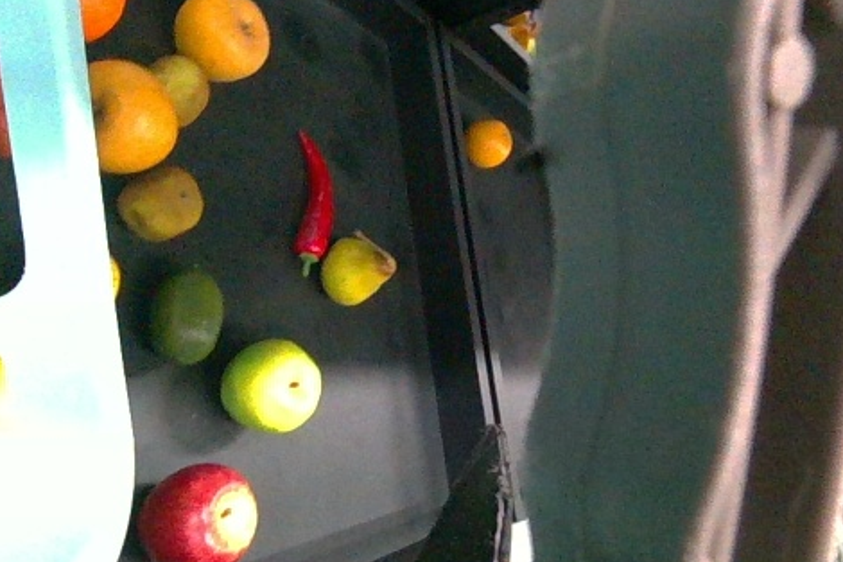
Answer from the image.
Could you tell me the width of the pear at pixel (356, 266)? 6.8 centimeters
Could you tell me the width of the green apple at pixel (271, 383)? 7.9 centimeters
Looking at this photo, what's the depth of the pear at pixel (356, 266)? 72.7 centimeters
Is the teal basket or is the red chili the farther one from the camera? The red chili
